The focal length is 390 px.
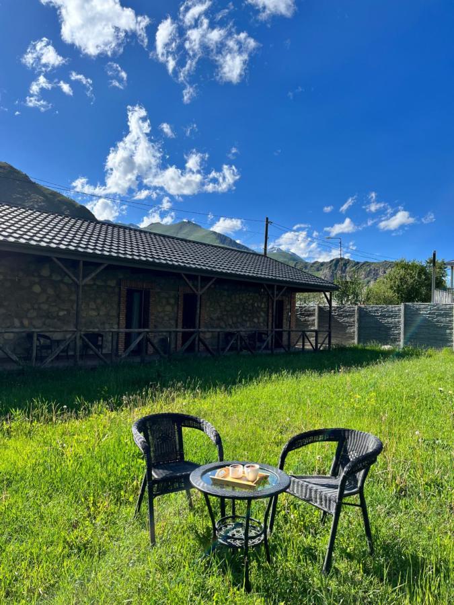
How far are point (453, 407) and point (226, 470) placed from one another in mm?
5058

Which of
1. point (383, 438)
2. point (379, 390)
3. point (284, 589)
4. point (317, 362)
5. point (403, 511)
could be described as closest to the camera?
point (284, 589)

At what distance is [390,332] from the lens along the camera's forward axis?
17172 mm

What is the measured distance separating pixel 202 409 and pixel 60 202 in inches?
3010

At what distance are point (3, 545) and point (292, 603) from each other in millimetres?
1871

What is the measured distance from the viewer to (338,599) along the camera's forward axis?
2186 millimetres

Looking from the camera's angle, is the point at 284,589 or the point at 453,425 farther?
the point at 453,425

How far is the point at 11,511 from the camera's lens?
291 cm

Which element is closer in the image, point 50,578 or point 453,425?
point 50,578

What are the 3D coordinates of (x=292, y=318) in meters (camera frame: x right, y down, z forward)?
(2.97, 0.75, 17.72)

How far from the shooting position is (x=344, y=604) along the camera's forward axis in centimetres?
217

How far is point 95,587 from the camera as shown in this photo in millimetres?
2205

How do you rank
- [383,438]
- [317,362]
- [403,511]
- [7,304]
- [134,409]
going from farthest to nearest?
1. [317,362]
2. [7,304]
3. [134,409]
4. [383,438]
5. [403,511]

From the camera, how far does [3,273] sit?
31.0ft

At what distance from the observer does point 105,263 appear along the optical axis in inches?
377

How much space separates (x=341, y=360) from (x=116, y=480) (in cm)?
957

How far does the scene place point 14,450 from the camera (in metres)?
4.03

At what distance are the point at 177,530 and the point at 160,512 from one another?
299mm

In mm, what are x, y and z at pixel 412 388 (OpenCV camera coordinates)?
(3515, 1636, 7371)

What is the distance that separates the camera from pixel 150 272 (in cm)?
1230

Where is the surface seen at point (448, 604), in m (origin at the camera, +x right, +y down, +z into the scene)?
(1.22, 1.66, 2.14)

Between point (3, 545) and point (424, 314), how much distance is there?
16.6m

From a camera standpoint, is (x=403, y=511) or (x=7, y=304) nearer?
(x=403, y=511)
